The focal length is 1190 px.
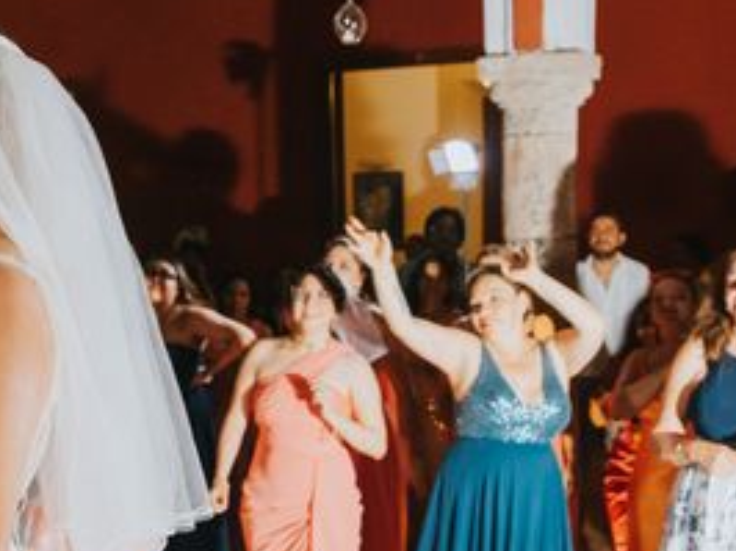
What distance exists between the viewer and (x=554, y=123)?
488 centimetres

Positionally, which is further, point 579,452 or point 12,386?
point 579,452

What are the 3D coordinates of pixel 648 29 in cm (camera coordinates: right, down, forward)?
(171, -152, 768)

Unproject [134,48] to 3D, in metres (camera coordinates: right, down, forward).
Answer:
(-1.76, -1.70, 8.81)

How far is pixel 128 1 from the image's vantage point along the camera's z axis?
8.80m

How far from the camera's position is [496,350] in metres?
3.66

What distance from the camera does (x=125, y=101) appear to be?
8848 mm

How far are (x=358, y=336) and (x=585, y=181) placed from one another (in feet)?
12.8

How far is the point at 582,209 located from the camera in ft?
25.8

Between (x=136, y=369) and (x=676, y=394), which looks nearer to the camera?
(x=136, y=369)

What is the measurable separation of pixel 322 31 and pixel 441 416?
4.26 metres

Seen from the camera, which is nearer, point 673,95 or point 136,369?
point 136,369

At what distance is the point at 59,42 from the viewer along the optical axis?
899 centimetres

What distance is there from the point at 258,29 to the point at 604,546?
4.69 metres

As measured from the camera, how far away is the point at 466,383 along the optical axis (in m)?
3.69

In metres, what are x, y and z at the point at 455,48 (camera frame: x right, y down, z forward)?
(0.56, -1.51, 8.08)

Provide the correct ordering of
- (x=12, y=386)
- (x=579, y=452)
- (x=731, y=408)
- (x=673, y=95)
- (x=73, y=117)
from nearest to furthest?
1. (x=12, y=386)
2. (x=73, y=117)
3. (x=731, y=408)
4. (x=579, y=452)
5. (x=673, y=95)

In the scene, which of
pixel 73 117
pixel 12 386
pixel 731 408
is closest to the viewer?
pixel 12 386

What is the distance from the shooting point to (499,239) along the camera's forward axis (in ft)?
26.4

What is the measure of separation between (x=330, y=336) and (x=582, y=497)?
1.76 meters

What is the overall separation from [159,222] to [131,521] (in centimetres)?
731

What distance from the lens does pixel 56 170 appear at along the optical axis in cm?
159

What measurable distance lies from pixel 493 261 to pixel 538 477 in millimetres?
668
